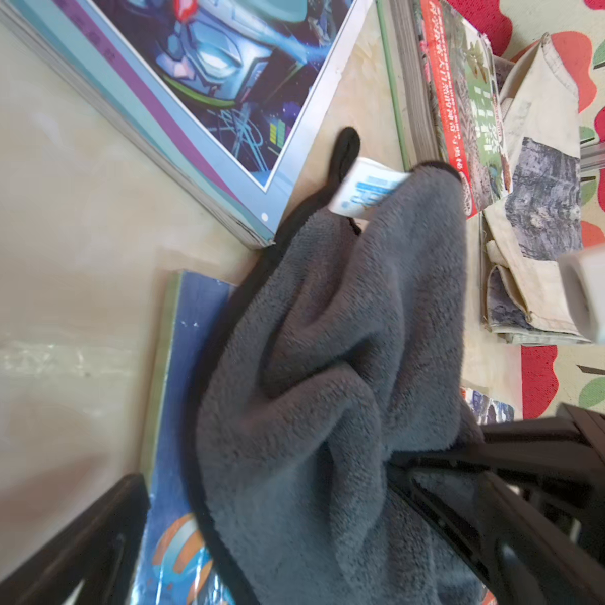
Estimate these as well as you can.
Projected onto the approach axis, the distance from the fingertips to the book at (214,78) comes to 10 cm.
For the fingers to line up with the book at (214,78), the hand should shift 4 cm to the left.
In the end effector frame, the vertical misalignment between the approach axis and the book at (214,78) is 10 cm up.
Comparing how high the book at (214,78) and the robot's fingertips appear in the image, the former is higher.
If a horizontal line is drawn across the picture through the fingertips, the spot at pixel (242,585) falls below it.
